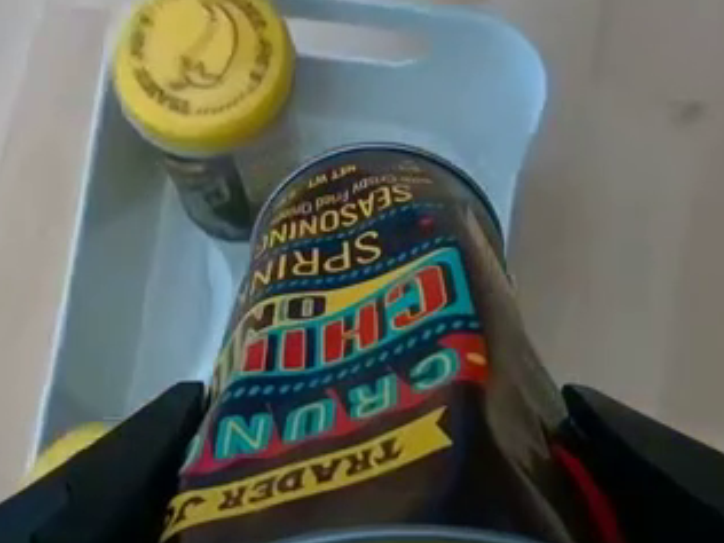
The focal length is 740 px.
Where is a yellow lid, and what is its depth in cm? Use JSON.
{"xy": [207, 56], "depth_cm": 19.6}
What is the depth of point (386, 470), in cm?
6.4
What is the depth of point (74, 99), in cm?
31.6
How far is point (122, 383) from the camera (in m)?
0.276
